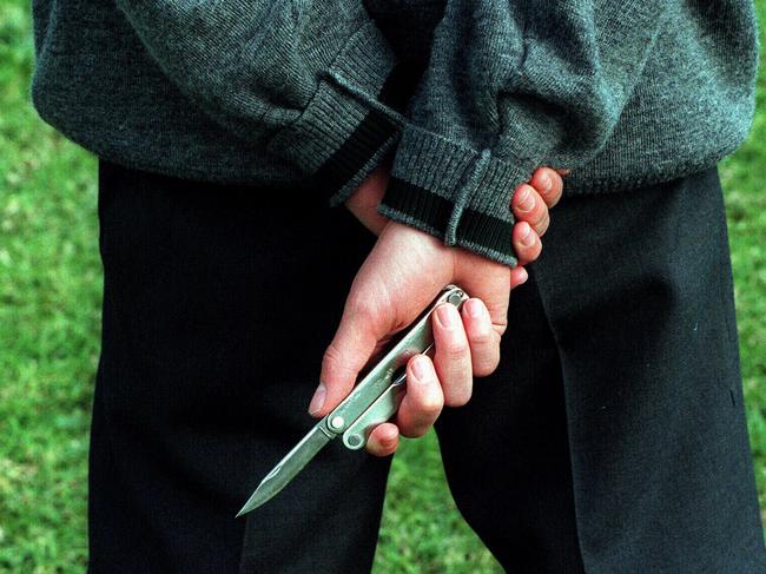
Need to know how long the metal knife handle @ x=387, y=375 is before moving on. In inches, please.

3.9 inches

